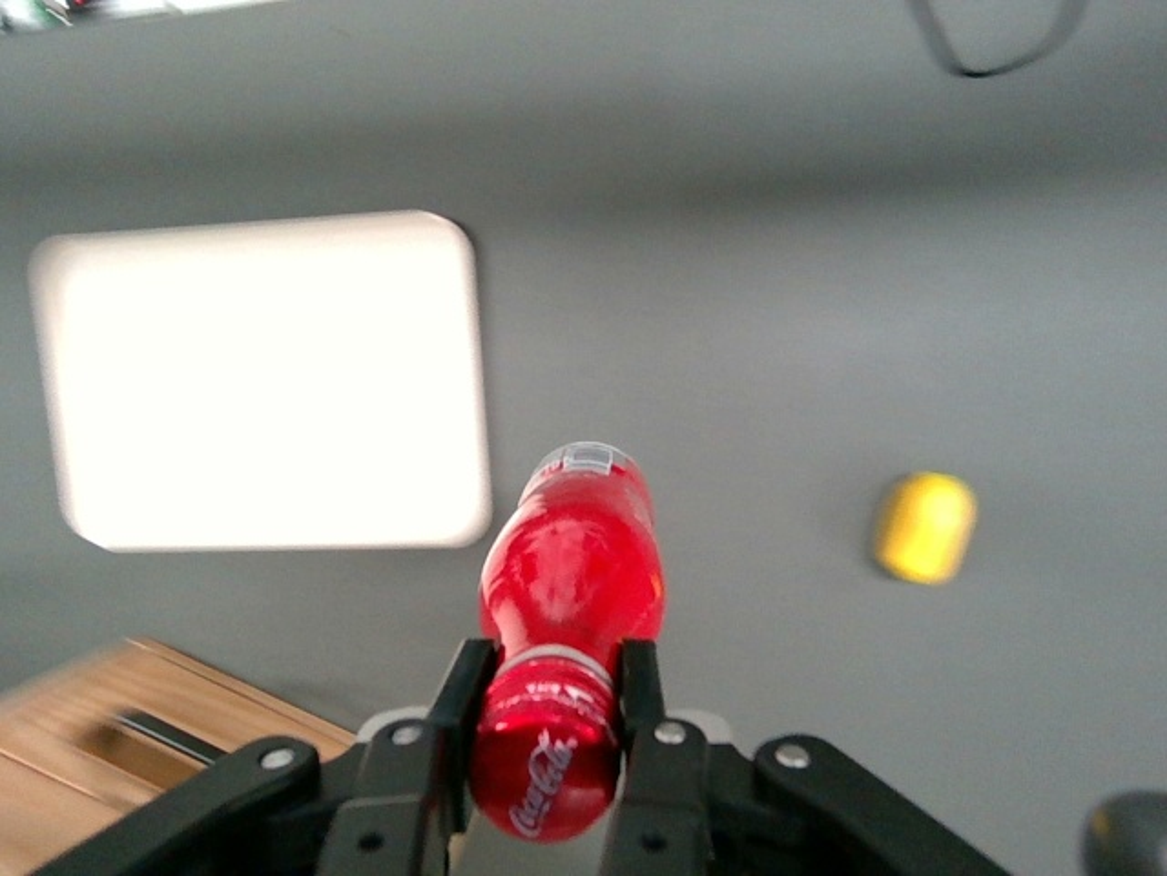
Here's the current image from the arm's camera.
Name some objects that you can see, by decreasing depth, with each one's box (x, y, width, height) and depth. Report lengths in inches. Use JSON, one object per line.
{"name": "yellow object", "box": [873, 471, 104, 113], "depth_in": 20.4}
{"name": "wooden box", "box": [0, 641, 352, 235], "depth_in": 18.6}

